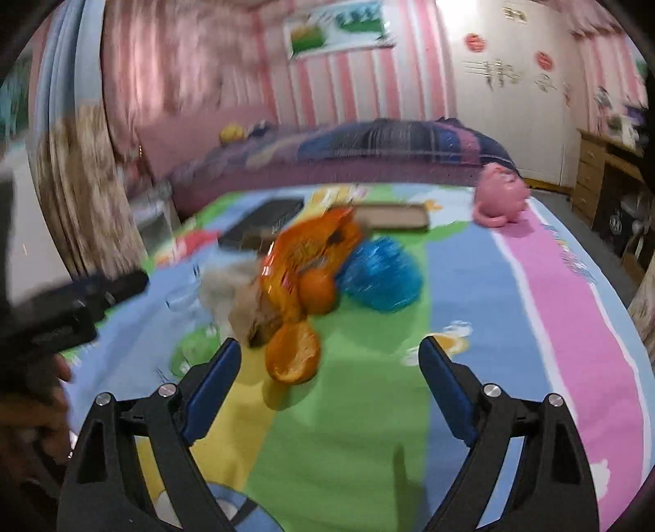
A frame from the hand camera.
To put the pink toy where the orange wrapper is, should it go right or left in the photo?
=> Left
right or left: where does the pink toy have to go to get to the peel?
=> Left
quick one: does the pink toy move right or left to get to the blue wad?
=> Left
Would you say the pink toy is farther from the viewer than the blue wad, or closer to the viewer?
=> Farther
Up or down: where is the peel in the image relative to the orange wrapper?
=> Down
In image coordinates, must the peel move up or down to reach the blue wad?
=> Up
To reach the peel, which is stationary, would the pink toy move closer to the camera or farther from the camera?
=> Closer
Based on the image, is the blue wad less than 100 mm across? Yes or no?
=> Yes
